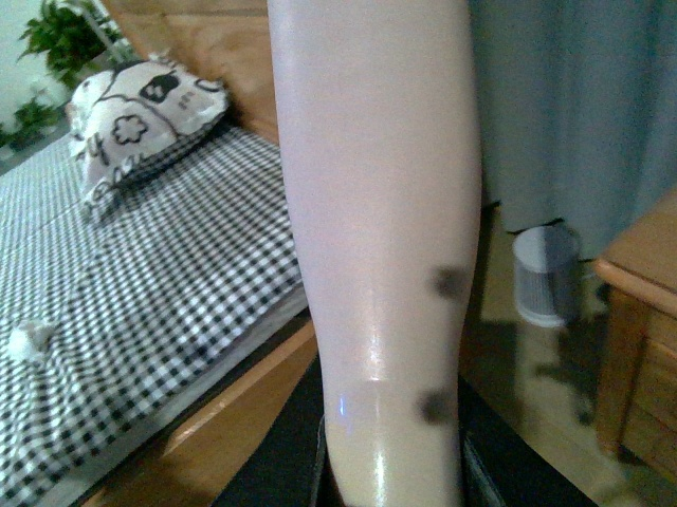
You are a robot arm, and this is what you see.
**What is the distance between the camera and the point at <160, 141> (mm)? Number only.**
937

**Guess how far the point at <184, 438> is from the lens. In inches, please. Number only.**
21.1

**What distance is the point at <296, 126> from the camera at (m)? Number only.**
0.078

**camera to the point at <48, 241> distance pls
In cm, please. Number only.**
93.0

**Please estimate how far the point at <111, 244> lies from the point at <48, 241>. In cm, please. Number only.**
20.8

